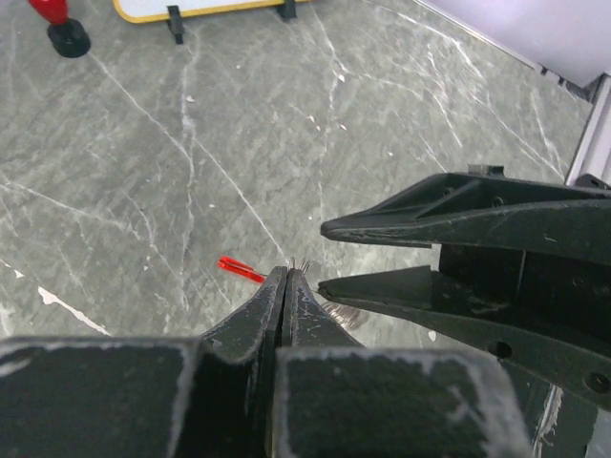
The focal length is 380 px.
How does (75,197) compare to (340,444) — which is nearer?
(340,444)

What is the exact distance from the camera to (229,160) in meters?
0.427

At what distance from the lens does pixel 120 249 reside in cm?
37.9

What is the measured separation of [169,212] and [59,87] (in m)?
0.204

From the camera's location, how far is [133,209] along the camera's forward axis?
1.292 feet

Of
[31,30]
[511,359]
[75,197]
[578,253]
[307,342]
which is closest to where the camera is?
[307,342]

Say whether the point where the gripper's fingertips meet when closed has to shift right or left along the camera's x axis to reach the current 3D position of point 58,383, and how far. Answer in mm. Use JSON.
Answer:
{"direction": "left", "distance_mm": 23}

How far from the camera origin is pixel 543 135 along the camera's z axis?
1.659 ft

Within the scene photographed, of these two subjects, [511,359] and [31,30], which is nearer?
[511,359]

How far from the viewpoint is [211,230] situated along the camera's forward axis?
39.8 centimetres

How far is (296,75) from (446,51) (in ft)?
0.744

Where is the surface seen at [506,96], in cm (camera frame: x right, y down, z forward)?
(28.2, -18.8, 51.8)

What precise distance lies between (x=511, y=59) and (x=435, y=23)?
0.403 feet

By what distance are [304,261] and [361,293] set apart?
0.736ft

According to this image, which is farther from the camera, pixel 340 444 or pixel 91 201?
pixel 91 201

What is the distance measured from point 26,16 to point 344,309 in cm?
51.6

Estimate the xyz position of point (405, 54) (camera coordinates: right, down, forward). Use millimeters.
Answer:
(140, -246, 517)

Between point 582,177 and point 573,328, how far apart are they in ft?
1.416

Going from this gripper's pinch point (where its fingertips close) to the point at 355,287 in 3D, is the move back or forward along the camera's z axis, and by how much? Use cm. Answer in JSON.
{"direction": "forward", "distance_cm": 3.5}

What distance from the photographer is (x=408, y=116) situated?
482mm

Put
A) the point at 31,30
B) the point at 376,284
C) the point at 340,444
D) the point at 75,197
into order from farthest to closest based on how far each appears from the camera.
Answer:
the point at 31,30
the point at 75,197
the point at 376,284
the point at 340,444

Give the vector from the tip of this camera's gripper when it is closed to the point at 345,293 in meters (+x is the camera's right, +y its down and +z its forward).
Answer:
(0.018, 0.011, 0.030)

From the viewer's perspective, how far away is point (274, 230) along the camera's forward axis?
40.8 cm

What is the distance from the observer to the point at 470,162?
473mm

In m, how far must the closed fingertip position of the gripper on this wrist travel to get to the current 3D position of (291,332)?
0.065

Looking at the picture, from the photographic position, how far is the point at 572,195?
145 mm

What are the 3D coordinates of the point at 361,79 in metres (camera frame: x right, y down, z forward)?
(0.075, -0.200, 0.492)
